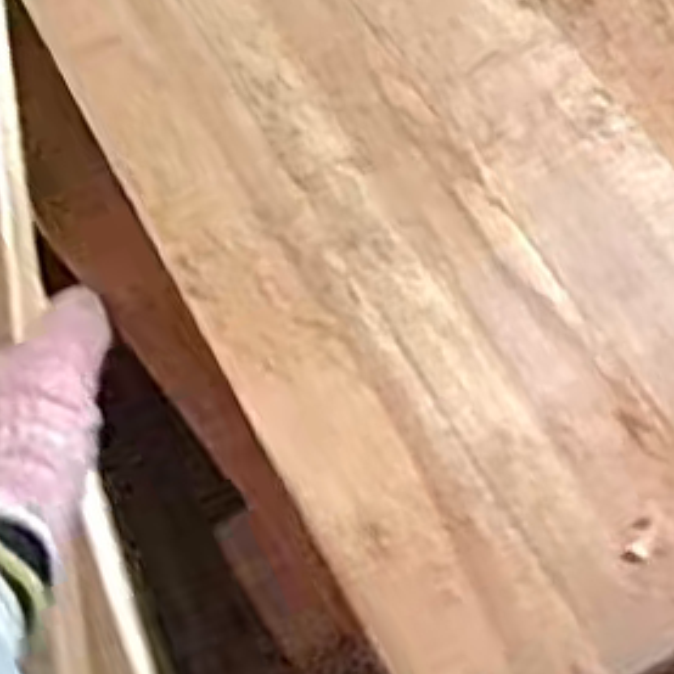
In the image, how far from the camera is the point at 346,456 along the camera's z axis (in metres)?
0.48

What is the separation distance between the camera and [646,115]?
51.8 centimetres

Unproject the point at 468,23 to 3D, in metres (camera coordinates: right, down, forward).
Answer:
(0.053, -0.128, 0.552)

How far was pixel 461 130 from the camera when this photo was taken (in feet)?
1.74

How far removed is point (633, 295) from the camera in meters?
0.49

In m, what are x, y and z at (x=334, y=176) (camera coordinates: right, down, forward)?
(-0.001, -0.063, 0.533)

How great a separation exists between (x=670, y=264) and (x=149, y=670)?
25.6cm

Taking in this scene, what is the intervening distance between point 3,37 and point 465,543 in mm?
294

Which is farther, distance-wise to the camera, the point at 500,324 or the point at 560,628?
the point at 500,324

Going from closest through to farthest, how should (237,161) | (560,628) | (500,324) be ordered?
1. (560,628)
2. (500,324)
3. (237,161)

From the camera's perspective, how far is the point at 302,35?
1.859 ft

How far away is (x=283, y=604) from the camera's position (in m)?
0.54

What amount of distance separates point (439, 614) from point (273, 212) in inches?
6.58

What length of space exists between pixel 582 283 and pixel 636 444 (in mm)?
63

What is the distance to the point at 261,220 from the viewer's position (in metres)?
0.53

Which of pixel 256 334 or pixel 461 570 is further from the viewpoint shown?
pixel 256 334

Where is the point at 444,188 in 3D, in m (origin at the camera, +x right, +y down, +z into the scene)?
(0.041, -0.056, 0.520)

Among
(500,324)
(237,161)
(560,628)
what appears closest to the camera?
(560,628)

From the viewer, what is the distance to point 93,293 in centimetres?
57.1

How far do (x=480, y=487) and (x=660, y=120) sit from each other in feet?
0.52

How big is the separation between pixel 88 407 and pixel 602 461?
0.19m

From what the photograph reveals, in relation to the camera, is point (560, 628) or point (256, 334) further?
point (256, 334)

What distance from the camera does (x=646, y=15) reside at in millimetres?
536
